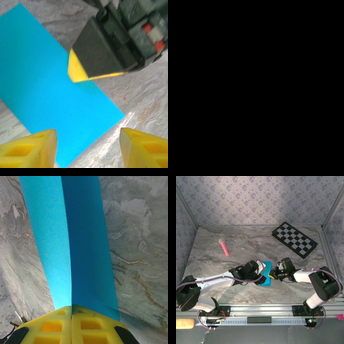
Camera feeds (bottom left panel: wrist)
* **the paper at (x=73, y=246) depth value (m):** 0.082
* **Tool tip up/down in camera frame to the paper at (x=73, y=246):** up
